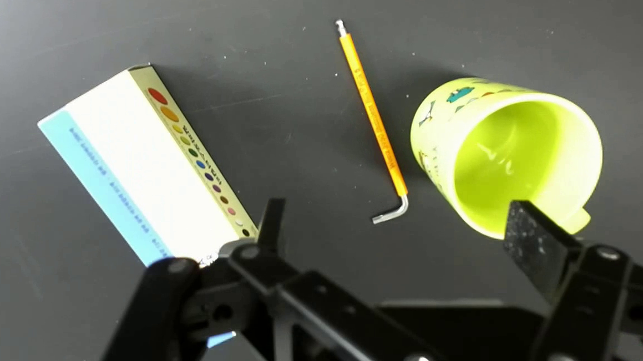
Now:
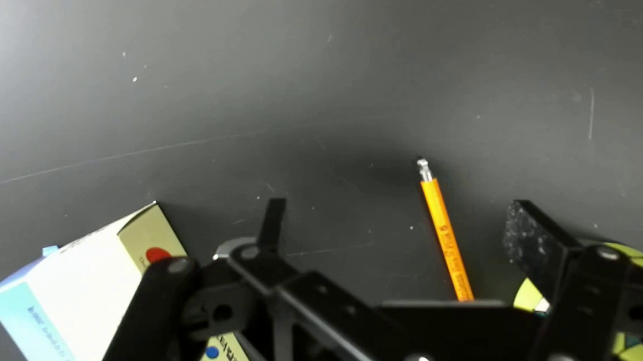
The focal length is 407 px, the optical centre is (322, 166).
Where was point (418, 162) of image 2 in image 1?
[336, 22]
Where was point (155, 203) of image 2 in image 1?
[150, 64]
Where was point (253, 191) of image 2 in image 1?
[220, 52]
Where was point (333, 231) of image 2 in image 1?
[280, 80]
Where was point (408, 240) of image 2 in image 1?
[334, 83]
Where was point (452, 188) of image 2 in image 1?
[362, 41]
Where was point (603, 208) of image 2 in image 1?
[467, 51]
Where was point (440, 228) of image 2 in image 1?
[355, 71]
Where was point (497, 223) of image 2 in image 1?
[396, 67]
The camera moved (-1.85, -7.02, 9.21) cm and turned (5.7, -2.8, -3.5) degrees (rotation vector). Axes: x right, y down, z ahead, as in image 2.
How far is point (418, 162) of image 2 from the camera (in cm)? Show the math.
Same point in image 1: (336, 22)
Lens distortion: small
Without the rotation = (336, 22) rotated by (-5.7, 2.8, 3.5) degrees = (363, 67)
Shift in y = 67 − 162 = -95 px
Pixels from centre = 67 − 166 = -99 px
Depth = (focal length × move down − pixels from centre × move ahead) ÷ shift = (407 × (-7.02) − (-99) × 9.21) ÷ (-95) = (-2857.14 − (-911.79)) ÷ (-95) = -1945.35 ÷ (-95) = 20.5 cm
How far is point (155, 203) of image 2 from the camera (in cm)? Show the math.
Same point in image 1: (150, 64)
Lens distortion: small
Without the rotation = (150, 64) rotated by (-5.7, 2.8, 3.5) degrees = (181, 98)
Shift in y = 98 − 203 = -105 px
Pixels from centre = 98 − 166 = -68 px
Depth = (focal length × move down − pixels from centre × move ahead) ÷ shift = (407 × (-7.02) − (-68) × 9.21) ÷ (-105) = (-2857.14 − (-626.28)) ÷ (-105) = -2230.86 ÷ (-105) = 21.2 cm
